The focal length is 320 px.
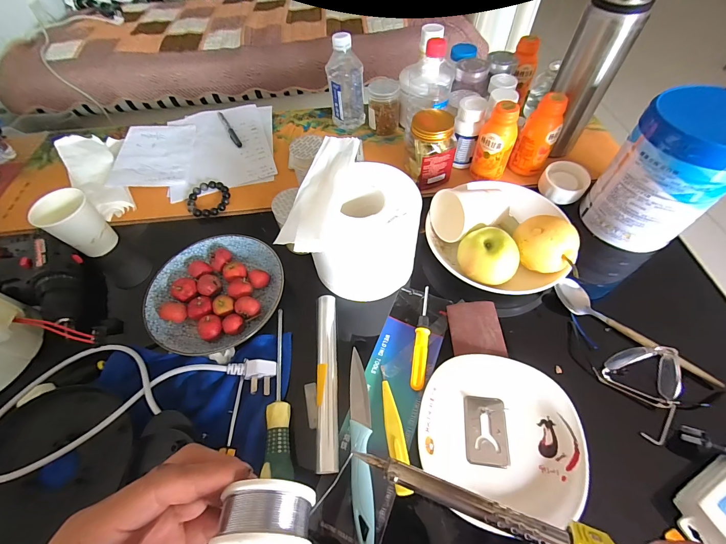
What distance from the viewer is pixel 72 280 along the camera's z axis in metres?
0.442

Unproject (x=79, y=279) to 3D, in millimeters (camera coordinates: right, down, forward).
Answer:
(-396, 10, 450)

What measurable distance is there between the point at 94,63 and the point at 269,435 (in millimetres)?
1323

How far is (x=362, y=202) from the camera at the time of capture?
37.4cm

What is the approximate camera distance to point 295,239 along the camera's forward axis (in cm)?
34.8

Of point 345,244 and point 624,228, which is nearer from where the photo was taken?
point 345,244

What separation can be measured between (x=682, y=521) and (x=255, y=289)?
1.683 feet

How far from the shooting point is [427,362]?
38.9 centimetres

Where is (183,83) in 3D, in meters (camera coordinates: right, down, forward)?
(-0.575, -0.604, 1.031)

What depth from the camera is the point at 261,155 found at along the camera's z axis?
0.607 meters

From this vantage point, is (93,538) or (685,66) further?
(685,66)

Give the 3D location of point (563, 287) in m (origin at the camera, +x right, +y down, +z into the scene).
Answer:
(0.256, 0.020, 0.412)

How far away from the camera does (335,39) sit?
1.736 ft

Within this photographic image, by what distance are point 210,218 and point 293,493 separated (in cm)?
46.0

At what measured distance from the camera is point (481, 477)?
324 millimetres

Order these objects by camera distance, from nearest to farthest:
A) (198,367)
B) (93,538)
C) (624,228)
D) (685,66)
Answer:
(93,538), (198,367), (624,228), (685,66)

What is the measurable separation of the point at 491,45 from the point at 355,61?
0.732 metres

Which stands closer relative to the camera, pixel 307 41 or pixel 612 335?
pixel 612 335

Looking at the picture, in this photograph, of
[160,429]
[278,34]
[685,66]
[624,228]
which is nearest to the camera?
[160,429]

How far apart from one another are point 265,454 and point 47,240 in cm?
44.2

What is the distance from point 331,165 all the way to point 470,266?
21.8 cm

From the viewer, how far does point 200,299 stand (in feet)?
1.354

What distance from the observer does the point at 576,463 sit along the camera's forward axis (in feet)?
1.039
